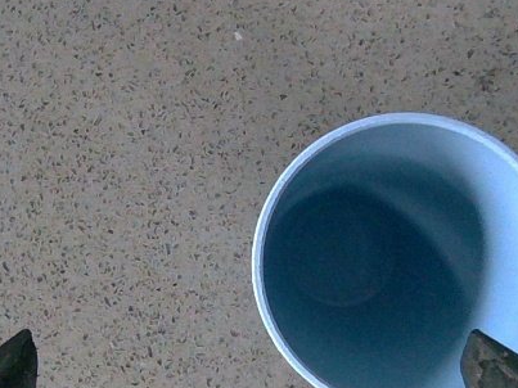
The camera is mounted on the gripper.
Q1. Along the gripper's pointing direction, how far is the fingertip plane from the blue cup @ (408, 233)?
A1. 12.1 cm.

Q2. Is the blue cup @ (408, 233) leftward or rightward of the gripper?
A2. right

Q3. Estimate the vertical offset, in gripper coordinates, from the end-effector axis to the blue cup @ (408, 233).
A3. Down by 4.1 cm.

